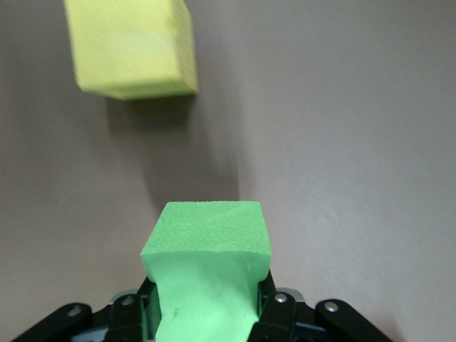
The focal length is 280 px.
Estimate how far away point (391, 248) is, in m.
0.223
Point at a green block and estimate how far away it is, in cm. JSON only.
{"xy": [206, 252], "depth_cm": 12.1}
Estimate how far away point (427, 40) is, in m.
0.198
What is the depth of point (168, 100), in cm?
21.7
